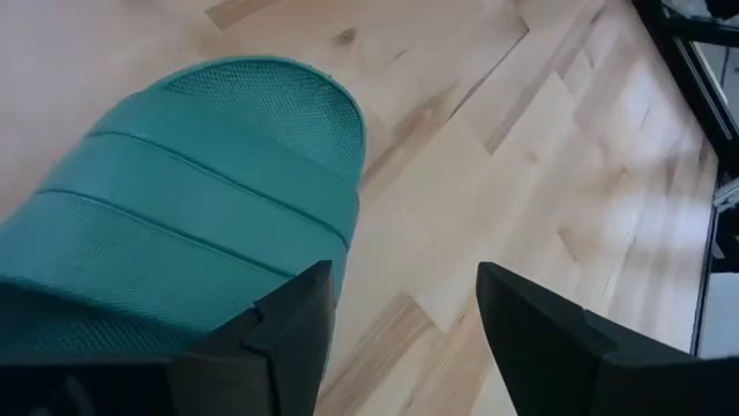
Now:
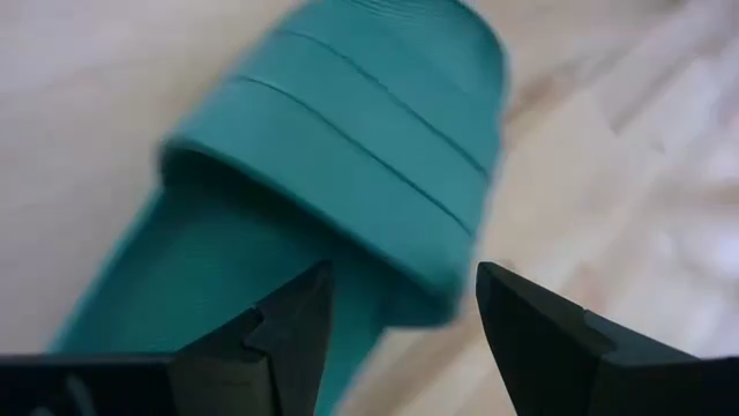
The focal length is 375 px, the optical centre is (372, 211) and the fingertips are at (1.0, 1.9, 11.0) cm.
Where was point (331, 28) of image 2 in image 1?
[153, 121]
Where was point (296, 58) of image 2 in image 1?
[113, 158]
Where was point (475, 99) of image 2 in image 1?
[331, 171]
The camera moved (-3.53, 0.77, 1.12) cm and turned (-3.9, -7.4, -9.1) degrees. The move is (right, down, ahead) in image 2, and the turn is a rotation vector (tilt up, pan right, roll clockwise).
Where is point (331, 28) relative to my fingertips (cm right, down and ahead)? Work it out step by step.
Match in image 1: (153, 121)
Lens distortion: small
Corrected for the turn = (153, 121) rotated by (3.9, 7.4, 9.1) degrees = (228, 71)
Disparity in x = 228 - 331 = -103 px
Pixels from centre = 228 - 372 = -144 px
Depth = (focal length × move right - pixels from centre × move ahead) / disparity = (375 × (-3.53) - (-144) × 1.12) / (-103) = (-1323.75 - (-161.28)) / (-103) = -1162.47 / (-103) = 11.3 cm
Right of the camera = (x - centre x) × depth / focal length = (331 - 372) × 11.3 / 375 = -1.2 cm
Down from the camera = (y - centre y) × depth / focal length = (28 - 211) × 11.3 / 375 = -5.5 cm
Offset = (right, down, depth) - fingertips = (-1.2, -5.5, 11.3) - (1.0, 1.9, 11.0) = (-2.2, -7.4, 0.3) cm
If I closed now, would that point be between the fingertips? no
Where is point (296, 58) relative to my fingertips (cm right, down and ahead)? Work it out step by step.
Match in image 1: (113, 158)
Lens distortion: small
Corrected for the turn = (113, 158) rotated by (3.9, 7.4, 9.1) degrees = (188, 102)
Disparity in x = 188 - 296 = -108 px
Pixels from centre = 188 - 372 = -184 px
Depth = (focal length × move right - pixels from centre × move ahead) / disparity = (375 × (-3.53) - (-184) × 1.12) / (-108) = (-1323.75 - (-206.08)) / (-108) = -1117.67 / (-108) = 10.3 cm
Right of the camera = (x - centre x) × depth / focal length = (296 - 372) × 10.3 / 375 = -2.1 cm
Down from the camera = (y - centre y) × depth / focal length = (58 - 211) × 10.3 / 375 = -4.2 cm
Offset = (right, down, depth) - fingertips = (-2.1, -4.2, 10.3) - (1.0, 1.9, 11.0) = (-3.1, -6.1, -0.7) cm
If I closed now, would that point be between the fingertips? no
